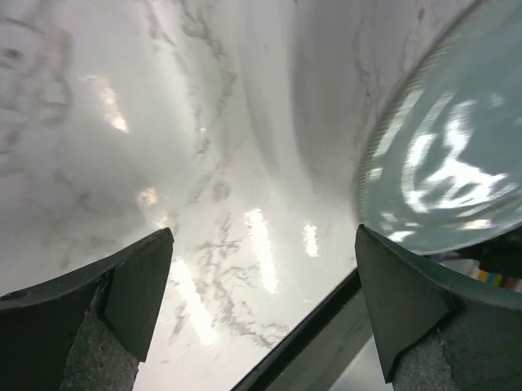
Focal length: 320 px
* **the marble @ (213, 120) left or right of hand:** left
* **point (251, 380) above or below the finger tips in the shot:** below
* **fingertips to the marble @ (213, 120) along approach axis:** 0.06 m
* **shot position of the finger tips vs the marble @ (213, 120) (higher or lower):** lower
